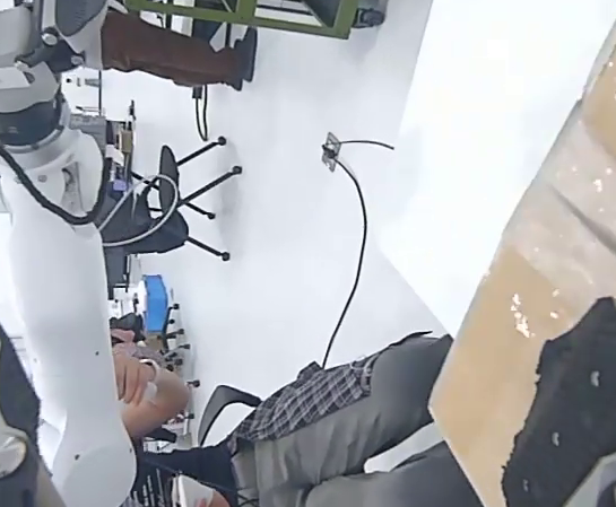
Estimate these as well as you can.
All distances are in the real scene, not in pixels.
Between the spot at pixel (583,396) and the spot at pixel (311,247), the distance is 2180 mm.
As the crow flies, the spot at pixel (234,237) to the spot at pixel (25,101) is 2785 mm.
From where the picture was taken, the spot at pixel (311,247) is about 2260 mm away.
The spot at pixel (583,396) lies at roughly 81 mm from the camera.
Relative to the camera, the spot at pixel (262,125) sits at a depth of 2713 mm.
